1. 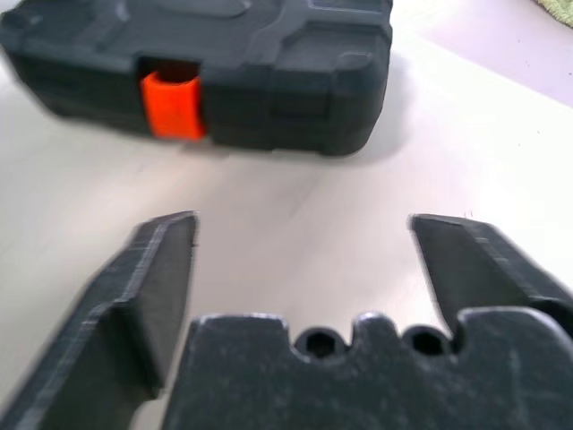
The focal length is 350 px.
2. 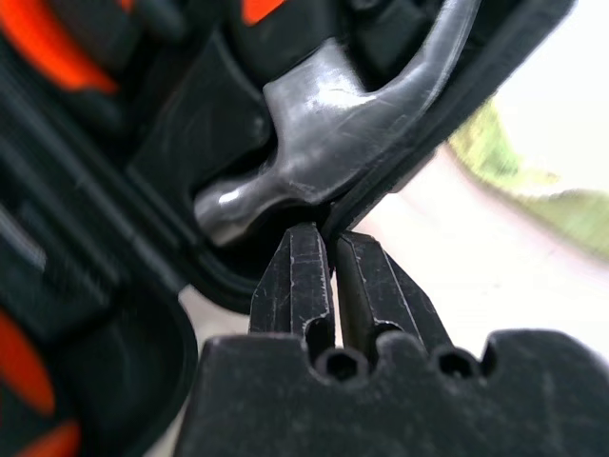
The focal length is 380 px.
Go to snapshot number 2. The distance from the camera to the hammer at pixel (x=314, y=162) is 0.105 m.
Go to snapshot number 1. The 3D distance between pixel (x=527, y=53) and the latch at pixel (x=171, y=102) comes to 0.245 m.
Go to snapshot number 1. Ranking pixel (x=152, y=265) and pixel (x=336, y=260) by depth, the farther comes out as pixel (x=336, y=260).
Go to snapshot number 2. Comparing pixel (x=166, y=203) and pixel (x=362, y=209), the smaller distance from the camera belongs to pixel (x=362, y=209).
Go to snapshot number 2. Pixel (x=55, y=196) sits 0.130 m from the camera.
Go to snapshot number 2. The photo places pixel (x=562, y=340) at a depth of 0.065 m.
